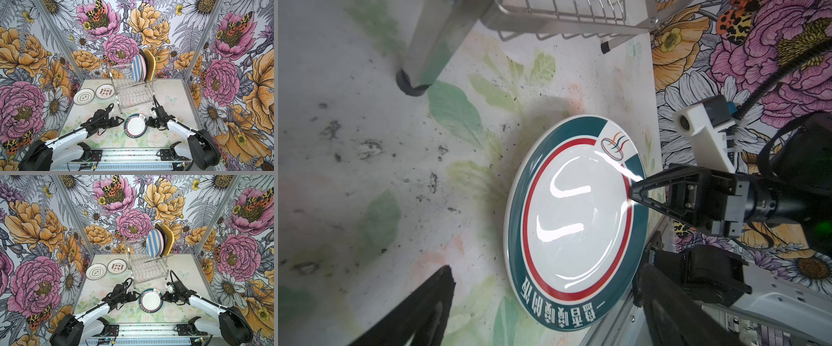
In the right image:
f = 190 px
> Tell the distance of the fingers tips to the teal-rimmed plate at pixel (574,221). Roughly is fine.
13 cm
